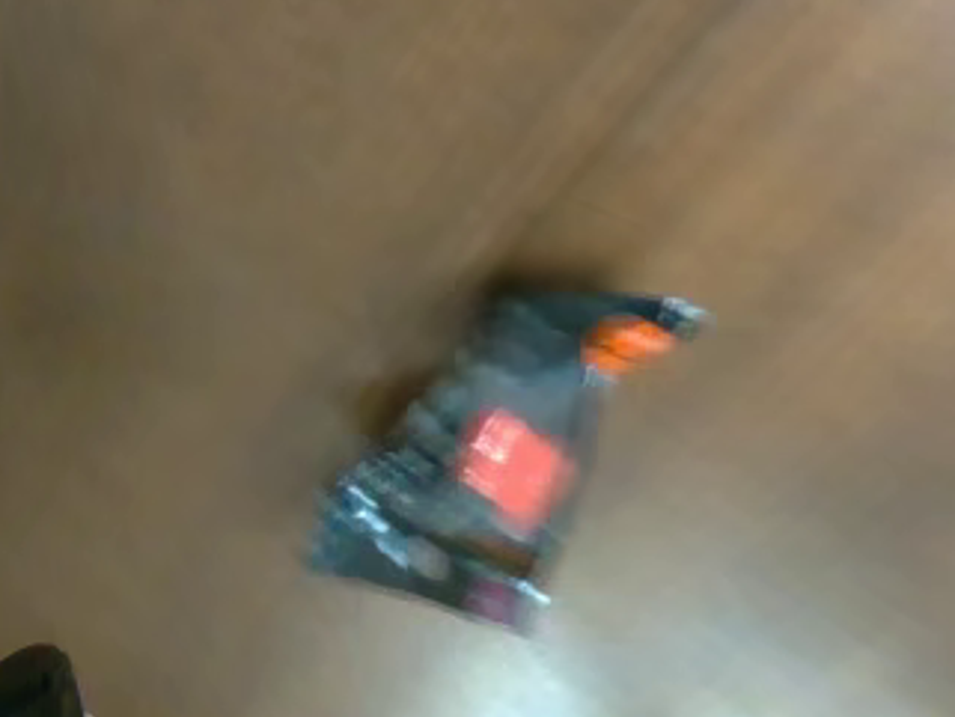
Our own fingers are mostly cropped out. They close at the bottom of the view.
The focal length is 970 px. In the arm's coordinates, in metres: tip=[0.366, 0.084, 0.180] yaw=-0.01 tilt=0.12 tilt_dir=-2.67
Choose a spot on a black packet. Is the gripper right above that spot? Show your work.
Black packet: at (447, 510)
Going straight down, the gripper lands at: (621, 152)
Offset right in the image ≈ -0.049 m
Offset up in the image ≈ -0.111 m
Image right, in the arm's axes = (cos(yaw), sin(yaw)) = (cos(-0.01), sin(-0.01)) = (1.000, -0.010)
Image up, in the arm's axes = (-sin(yaw), cos(yaw)) = (0.010, 1.000)
Move = offset right × image right + offset up × image up = -0.049 × (1.000, -0.010) + (-0.111) × (0.010, 1.000) = (-0.050, -0.111) m
Goal = tip + move = (0.366, 0.084) + (-0.050, -0.111) = (0.316, -0.027) m
Length of the move = √((-0.050)² + (-0.111)²) = 0.122 m
Lined up (within 0.02 m)? 0.122 ≥ 0.02, so no
